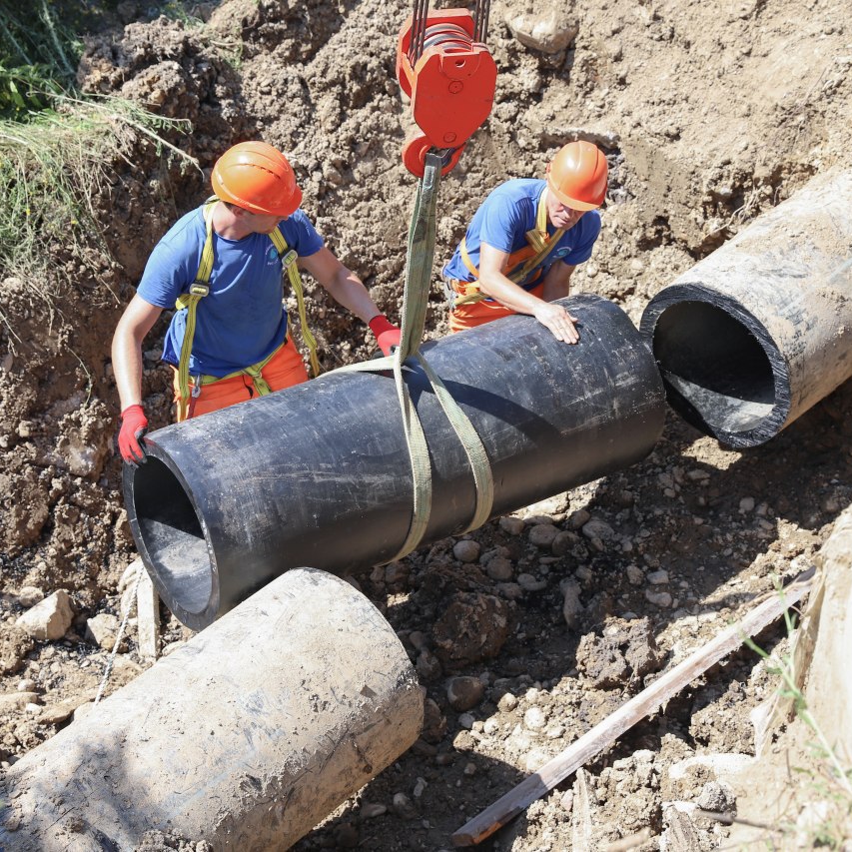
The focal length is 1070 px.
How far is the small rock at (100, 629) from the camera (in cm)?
466.8
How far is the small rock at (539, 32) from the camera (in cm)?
576.2
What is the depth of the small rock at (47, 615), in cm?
453.5
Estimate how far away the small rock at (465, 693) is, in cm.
402.7
